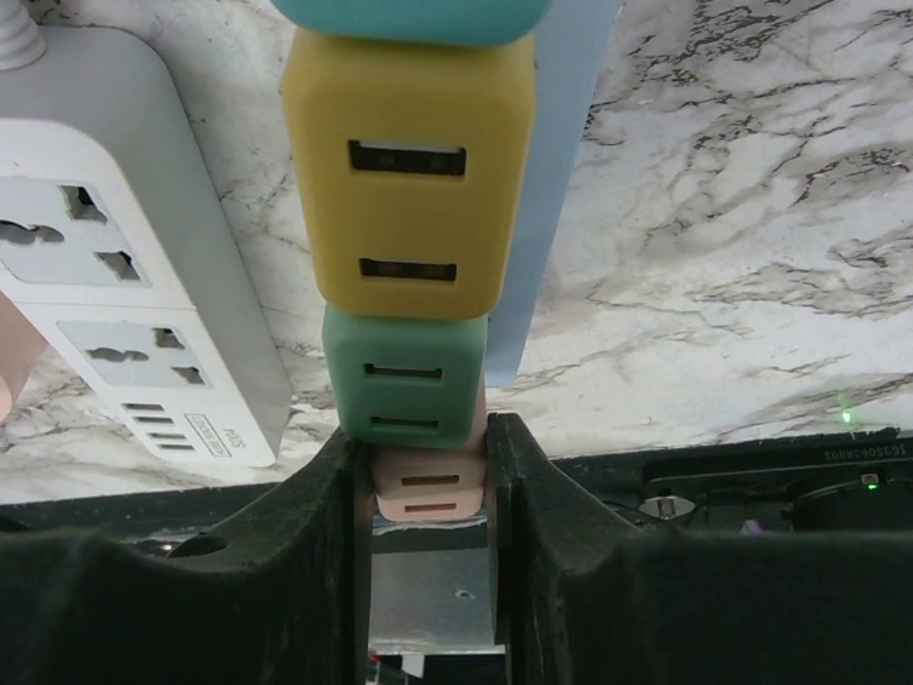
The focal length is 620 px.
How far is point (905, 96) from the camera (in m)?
0.137
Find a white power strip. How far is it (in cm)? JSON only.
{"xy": [86, 230], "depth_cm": 13.5}
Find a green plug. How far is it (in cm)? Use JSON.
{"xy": [405, 387], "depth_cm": 10.3}
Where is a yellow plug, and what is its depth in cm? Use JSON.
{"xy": [410, 171], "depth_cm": 6.9}
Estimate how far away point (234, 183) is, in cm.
16.3
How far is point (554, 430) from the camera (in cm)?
27.6
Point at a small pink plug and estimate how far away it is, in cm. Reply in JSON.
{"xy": [431, 487], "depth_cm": 13.3}
